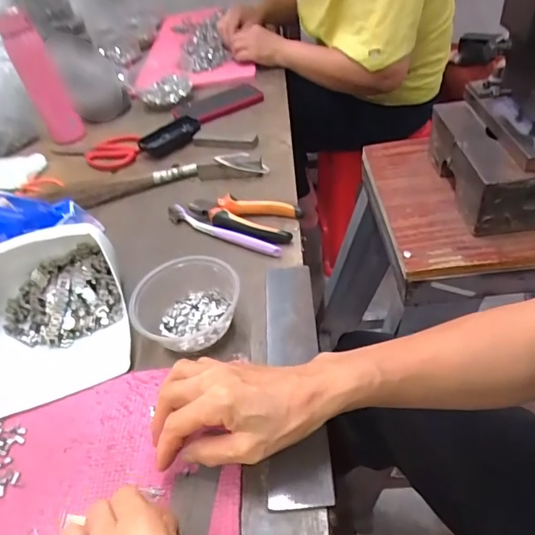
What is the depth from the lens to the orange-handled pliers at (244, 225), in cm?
56.3
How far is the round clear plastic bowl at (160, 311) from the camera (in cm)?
44.8
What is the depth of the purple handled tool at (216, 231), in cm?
56.2
